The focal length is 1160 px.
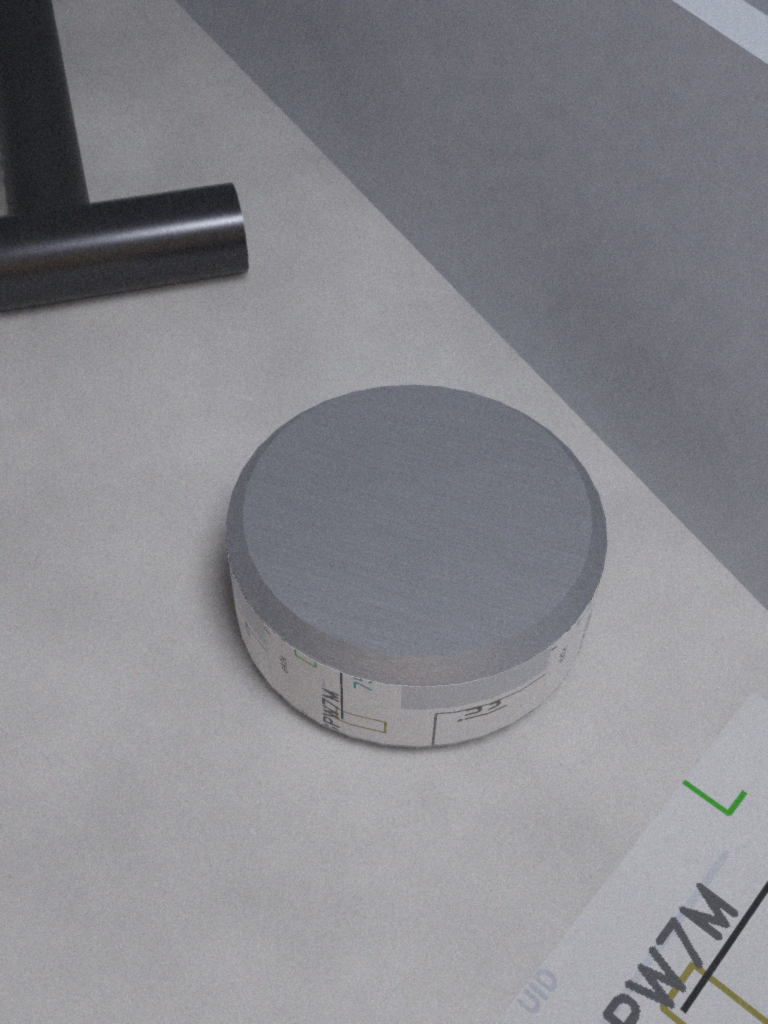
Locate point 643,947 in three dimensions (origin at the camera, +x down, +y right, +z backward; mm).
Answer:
(87, 52, -231)

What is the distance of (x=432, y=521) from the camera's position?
0.254 metres

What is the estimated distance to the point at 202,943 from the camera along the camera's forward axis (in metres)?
0.231

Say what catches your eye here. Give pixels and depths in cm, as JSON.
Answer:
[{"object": "can", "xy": [414, 563], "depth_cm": 24.7}]

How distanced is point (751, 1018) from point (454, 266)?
0.220 m

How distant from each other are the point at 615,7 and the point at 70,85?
248mm

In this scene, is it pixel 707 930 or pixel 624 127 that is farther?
pixel 624 127

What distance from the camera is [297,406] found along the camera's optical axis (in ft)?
1.065

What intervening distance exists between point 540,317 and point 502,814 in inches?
5.49

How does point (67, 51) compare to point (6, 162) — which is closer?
point (6, 162)

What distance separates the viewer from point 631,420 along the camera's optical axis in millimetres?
302

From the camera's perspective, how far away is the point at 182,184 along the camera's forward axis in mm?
388

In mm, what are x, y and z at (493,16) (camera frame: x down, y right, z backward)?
(-121, 27, -284)

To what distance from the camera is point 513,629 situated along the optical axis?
23.7 centimetres

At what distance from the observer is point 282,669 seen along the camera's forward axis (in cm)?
25.1

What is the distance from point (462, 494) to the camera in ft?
0.851

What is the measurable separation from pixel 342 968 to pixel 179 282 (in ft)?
0.682

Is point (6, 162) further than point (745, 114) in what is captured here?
Yes
